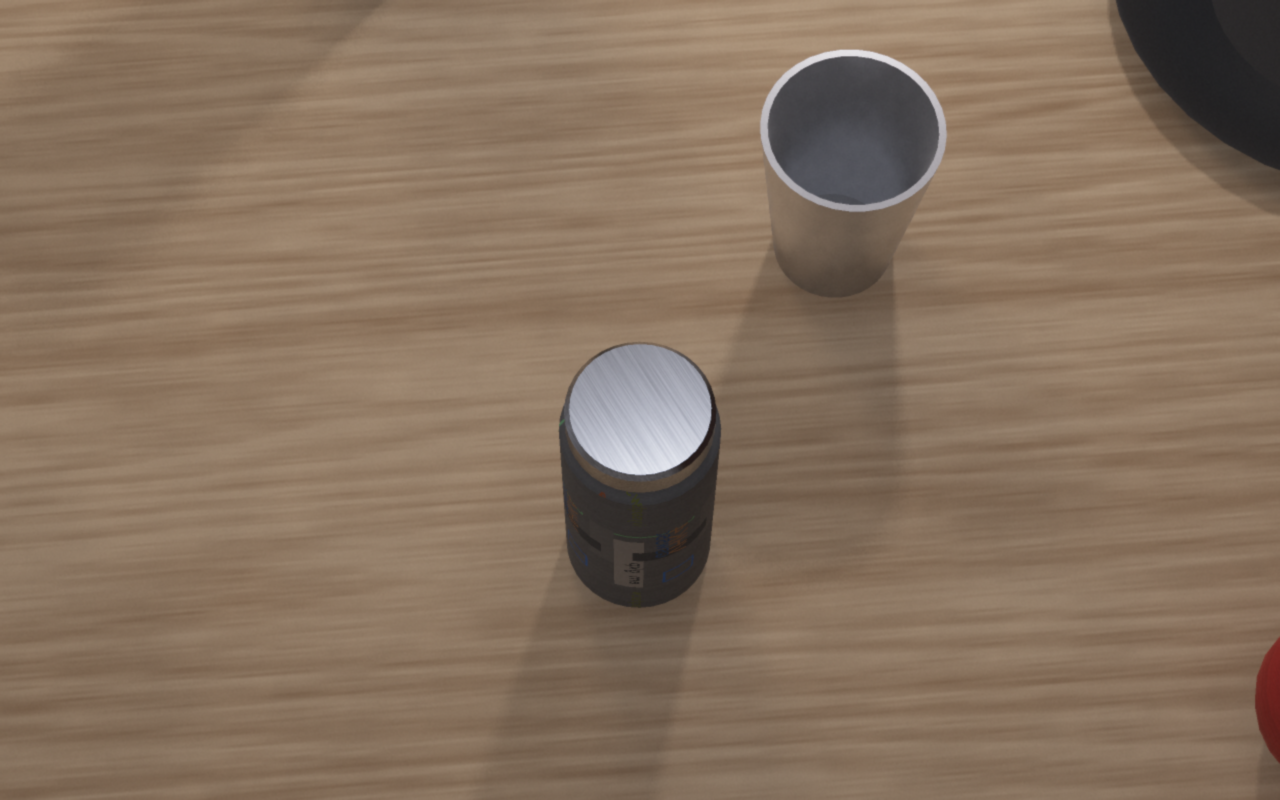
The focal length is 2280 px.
measured distance the cup at pixel x=848, y=157 to the jar at pixel x=639, y=473 = 247 millimetres
range to the spot at pixel x=959, y=545 = 981 millimetres
distance camera to the spot at pixel x=1273, y=30 = 1082 millimetres
distance camera to the jar at pixel x=639, y=473 = 836 millimetres
